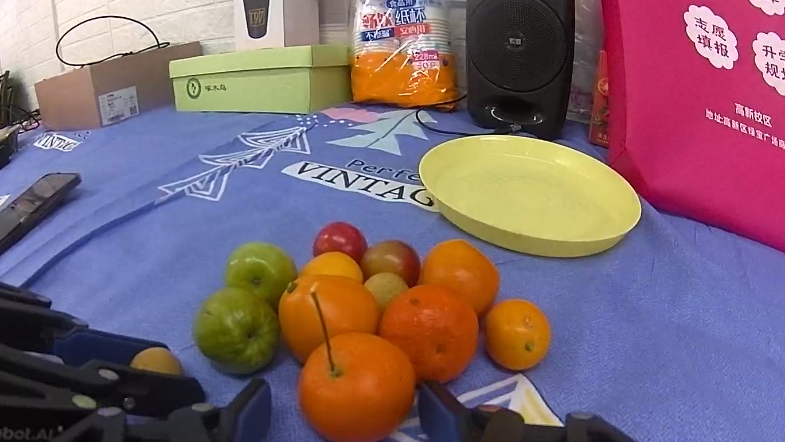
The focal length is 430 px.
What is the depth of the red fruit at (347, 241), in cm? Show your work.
Physical size ≈ 3.0 cm
Edge pixels: (316, 237), (367, 244)
Size in the image = √((367 - 316)² + (244 - 237)²) = 51 px
Depth = focal length × physical size / size in the image = 430 × 3.0 / 51 = 25.3 cm
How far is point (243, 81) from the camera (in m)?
0.553
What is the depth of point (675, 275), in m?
0.229
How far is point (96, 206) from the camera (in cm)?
35.4
